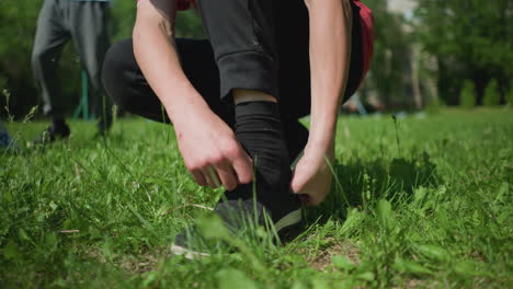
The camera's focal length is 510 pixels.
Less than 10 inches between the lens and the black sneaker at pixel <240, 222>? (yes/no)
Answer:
no
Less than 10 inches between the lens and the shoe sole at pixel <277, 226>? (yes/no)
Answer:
no
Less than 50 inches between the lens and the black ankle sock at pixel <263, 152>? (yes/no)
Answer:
yes
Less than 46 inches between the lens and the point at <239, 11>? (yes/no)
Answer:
yes
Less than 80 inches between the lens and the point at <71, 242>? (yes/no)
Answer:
yes
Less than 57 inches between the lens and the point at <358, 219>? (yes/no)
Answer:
yes
